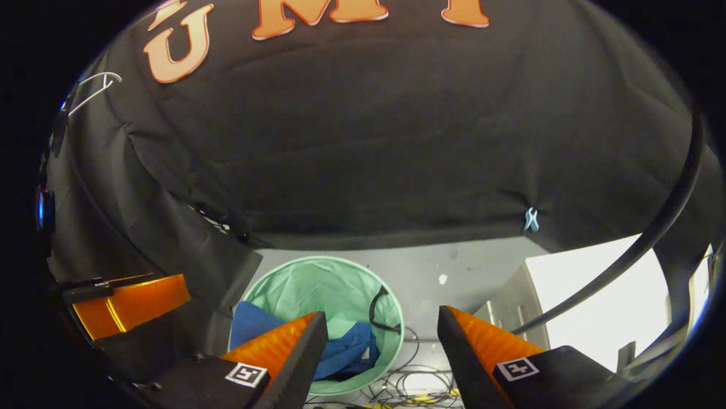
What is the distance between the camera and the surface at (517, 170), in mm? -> 792 millimetres
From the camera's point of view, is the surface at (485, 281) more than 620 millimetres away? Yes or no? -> Yes
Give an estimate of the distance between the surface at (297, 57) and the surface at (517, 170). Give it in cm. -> 90.8 centimetres
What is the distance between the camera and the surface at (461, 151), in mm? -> 755 millimetres
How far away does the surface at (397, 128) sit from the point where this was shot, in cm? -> 70.2 centimetres
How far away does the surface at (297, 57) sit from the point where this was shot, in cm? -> 51.3 centimetres
